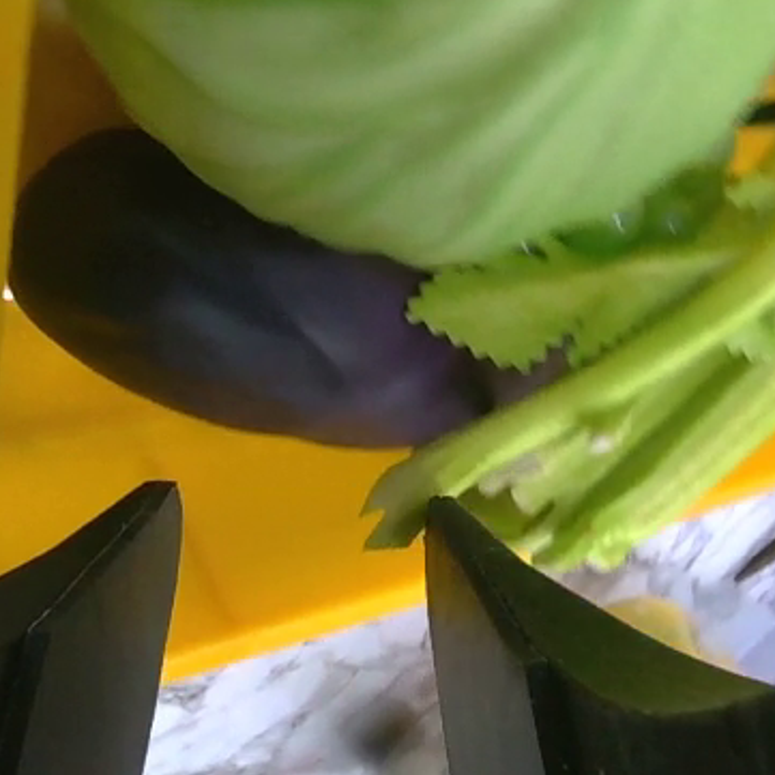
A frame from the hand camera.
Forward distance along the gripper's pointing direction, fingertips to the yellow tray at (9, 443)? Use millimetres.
28 millimetres.
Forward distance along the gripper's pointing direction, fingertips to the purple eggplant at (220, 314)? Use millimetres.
13 millimetres.
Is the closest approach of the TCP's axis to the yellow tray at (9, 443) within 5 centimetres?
No.
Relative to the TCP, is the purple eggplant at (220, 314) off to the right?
No.
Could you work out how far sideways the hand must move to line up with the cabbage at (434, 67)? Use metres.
Right 0.016 metres.
